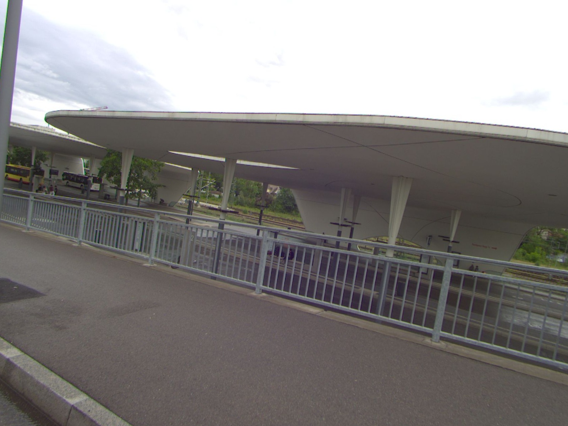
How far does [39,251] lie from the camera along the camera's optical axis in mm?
6837

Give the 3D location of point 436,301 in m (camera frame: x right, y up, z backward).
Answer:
(10.89, -6.09, -24.67)

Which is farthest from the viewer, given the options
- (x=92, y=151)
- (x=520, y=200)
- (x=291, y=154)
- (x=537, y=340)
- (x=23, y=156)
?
(x=23, y=156)

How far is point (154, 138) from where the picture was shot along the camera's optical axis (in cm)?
1753

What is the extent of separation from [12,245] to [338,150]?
923cm

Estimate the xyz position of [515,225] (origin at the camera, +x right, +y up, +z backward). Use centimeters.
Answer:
(2496, -129, -3732)

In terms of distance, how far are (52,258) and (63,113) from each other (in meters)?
15.4

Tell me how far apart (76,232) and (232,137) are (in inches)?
289

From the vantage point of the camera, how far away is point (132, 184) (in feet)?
129

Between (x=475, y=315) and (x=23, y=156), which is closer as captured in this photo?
(x=475, y=315)

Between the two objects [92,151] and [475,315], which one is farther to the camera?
[92,151]

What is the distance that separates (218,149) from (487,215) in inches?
1038

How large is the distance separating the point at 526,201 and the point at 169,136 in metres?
16.2

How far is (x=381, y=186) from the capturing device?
65.3ft

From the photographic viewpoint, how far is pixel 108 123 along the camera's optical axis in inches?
679

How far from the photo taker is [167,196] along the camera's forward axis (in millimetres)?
68353

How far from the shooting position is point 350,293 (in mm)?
22942

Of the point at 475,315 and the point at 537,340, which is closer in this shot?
the point at 537,340

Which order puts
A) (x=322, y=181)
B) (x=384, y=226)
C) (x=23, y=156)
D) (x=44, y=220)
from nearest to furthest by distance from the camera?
(x=44, y=220)
(x=322, y=181)
(x=384, y=226)
(x=23, y=156)

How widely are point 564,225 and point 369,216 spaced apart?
2202cm

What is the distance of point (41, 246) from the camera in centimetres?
729

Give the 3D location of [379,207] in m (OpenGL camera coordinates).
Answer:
(12.44, 0.73, -45.41)

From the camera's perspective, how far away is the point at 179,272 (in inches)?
785
